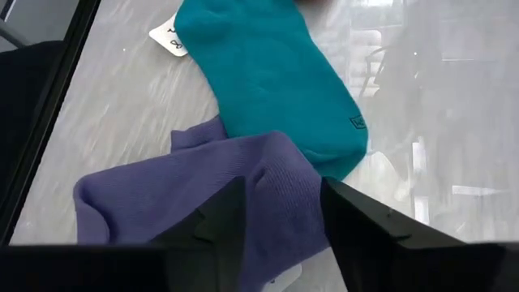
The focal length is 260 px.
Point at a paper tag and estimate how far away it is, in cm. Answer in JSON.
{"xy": [163, 33], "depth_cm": 20.1}
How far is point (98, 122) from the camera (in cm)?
19.2
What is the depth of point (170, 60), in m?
0.195
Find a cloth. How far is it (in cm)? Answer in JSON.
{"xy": [138, 197], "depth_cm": 14.6}
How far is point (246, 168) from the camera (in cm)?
12.7
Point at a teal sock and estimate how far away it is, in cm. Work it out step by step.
Position in the image: (280, 89)
Endpoints: (220, 115), (322, 54)
Size in pixels = √((322 - 220)² + (115 - 54)²) = 119 px
Real size ≈ 7.7 cm
Depth = focal length × real size / size in pixels = 260 × 7.7 / 119 = 16.8 cm
